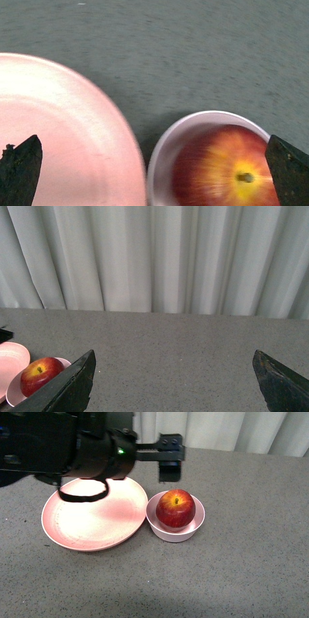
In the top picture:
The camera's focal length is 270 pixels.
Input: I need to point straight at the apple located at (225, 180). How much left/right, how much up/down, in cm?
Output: Right 5.4 centimeters; down 6.6 centimeters.
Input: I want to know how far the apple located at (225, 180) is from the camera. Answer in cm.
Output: 17.3 centimeters.
